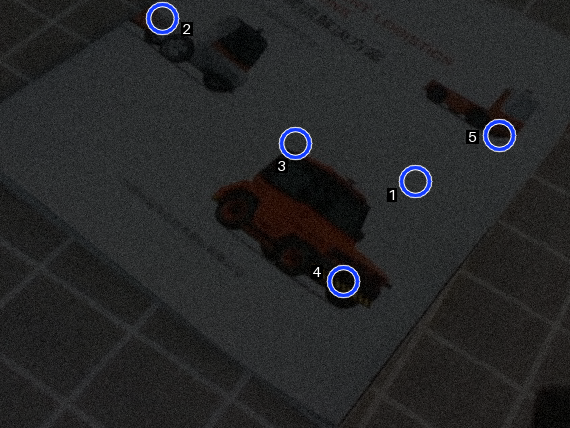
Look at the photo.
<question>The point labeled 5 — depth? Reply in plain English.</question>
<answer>The depth of the point labeled 5 is 44.8 centimeters.</answer>
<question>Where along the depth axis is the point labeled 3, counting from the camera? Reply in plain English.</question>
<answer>The distance between the lens and the point labeled 3 is 41.4 centimeters.</answer>
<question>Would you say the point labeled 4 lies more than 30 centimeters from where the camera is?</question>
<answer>Yes</answer>
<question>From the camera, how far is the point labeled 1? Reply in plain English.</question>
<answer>In this image, the depth of the point labeled 1 is roughly 41.5 centimeters.</answer>
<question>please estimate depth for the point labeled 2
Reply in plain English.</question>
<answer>From the viewpoint of this photo, the point labeled 2 is 44.5 centimeters away.</answer>
